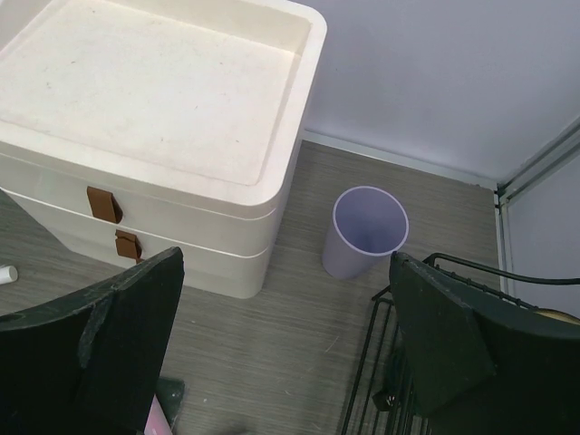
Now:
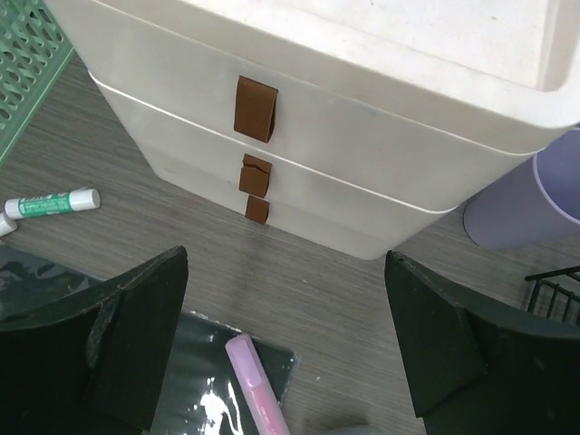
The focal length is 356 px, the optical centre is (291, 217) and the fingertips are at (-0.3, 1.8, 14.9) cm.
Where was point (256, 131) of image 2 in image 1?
[108, 217]
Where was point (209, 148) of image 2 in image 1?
[92, 227]
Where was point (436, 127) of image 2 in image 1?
[202, 208]
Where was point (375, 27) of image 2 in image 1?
[161, 154]
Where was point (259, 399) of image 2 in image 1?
[151, 422]
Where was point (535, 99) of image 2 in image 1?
[242, 190]
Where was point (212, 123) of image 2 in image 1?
[85, 213]
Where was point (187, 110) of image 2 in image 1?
[67, 205]
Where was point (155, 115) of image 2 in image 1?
[48, 208]
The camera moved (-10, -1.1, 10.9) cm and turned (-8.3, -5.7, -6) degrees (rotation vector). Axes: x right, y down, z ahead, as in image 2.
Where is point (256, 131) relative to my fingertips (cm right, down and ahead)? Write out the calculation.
Match in image 1: (108, 217)
Lens distortion: small
Corrected for the turn = (108, 217) rotated by (8.3, 5.7, 6) degrees = (152, 149)
Disparity in x = 152 - 256 = -104 px
Pixels from centre = 152 - 291 = -139 px
Depth = (focal length · move right - pixels from centre · move ahead) / disparity = (356 · (-10) - (-139) · 10.9) / (-104) = (-3560 - (-1515.1)) / (-104) = -2044.9 / (-104) = 19.7 cm
Right of the camera = (x - centre x) · depth / focal length = (256 - 291) · 19.7 / 356 = -1.9 cm
Down from the camera = (y - centre y) · depth / focal length = (131 - 217) · 19.7 / 356 = -4.8 cm
From the fingertips = (right, down, depth) - fingertips = (-1.9, -4.8, 19.7) - (-0.3, 1.8, 14.9) = (-1.6, -6.6, 4.8) cm
If I closed now, would that point be between the fingertips? no
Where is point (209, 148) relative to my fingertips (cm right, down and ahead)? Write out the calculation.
Match in image 1: (92, 227)
Lens distortion: small
Corrected for the turn = (92, 227) rotated by (8.3, 5.7, 6) degrees = (137, 158)
Disparity in x = 137 - 209 = -72 px
Pixels from centre = 137 - 291 = -154 px
Depth = (focal length · move right - pixels from centre · move ahead) / disparity = (356 · (-10) - (-154) · 10.9) / (-72) = (-3560 - (-1678.6)) / (-72) = -1881.4 / (-72) = 26.1 cm
Right of the camera = (x - centre x) · depth / focal length = (209 - 291) · 26.1 / 356 = -6.0 cm
Down from the camera = (y - centre y) · depth / focal length = (148 - 217) · 26.1 / 356 = -5.1 cm
From the fingertips = (right, down, depth) - fingertips = (-6.0, -5.1, 26.1) - (-0.3, 1.8, 14.9) = (-5.7, -6.9, 11.2) cm
If I closed now, would that point be between the fingertips? no
